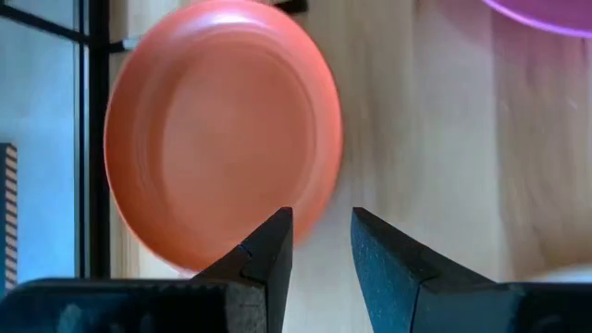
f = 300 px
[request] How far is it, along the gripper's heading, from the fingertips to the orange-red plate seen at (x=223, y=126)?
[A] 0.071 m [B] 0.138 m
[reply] B
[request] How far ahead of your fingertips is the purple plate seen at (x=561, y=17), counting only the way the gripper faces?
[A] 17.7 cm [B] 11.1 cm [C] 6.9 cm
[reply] C
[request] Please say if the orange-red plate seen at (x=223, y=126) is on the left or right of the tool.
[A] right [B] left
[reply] B
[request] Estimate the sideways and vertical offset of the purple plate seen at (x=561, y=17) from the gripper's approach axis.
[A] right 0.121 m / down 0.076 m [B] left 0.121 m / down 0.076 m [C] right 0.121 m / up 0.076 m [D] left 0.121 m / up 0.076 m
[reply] C
